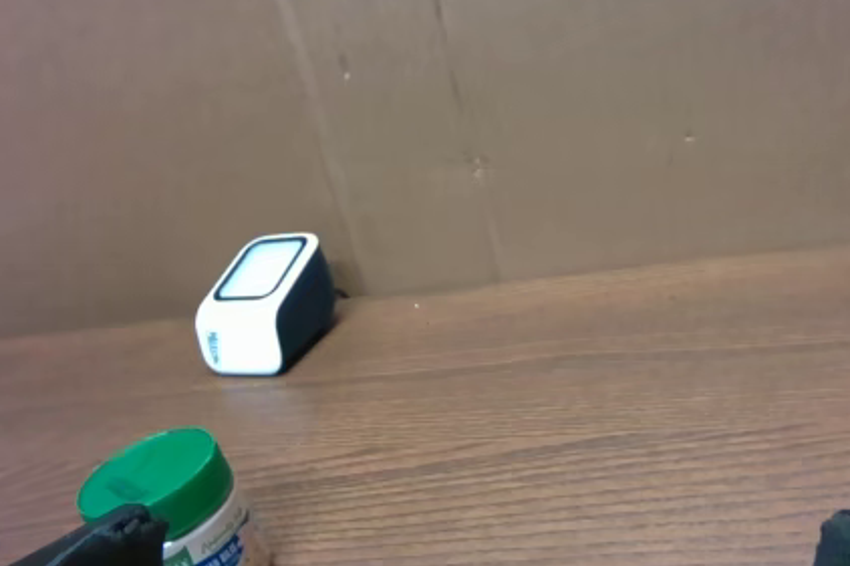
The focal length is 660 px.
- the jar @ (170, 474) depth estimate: 313 millimeters
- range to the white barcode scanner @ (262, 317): 552 millimeters
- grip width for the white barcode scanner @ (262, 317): 116 millimeters
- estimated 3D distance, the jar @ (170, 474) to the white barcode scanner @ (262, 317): 253 millimeters
